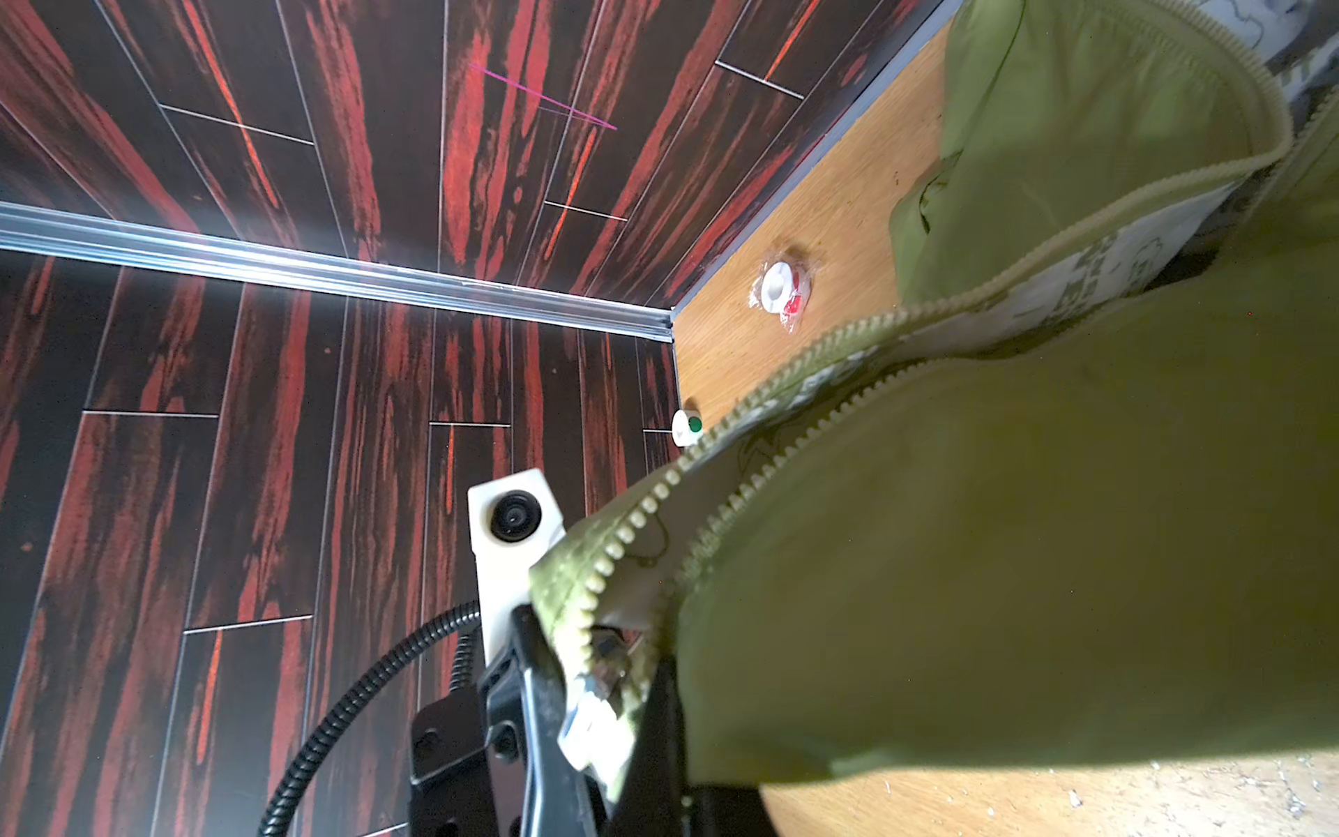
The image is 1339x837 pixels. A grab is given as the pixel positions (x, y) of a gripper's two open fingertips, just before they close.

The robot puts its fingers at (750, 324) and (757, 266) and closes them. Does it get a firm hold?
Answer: No

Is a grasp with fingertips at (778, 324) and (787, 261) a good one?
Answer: Yes

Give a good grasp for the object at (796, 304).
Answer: [[778, 326], [796, 248]]

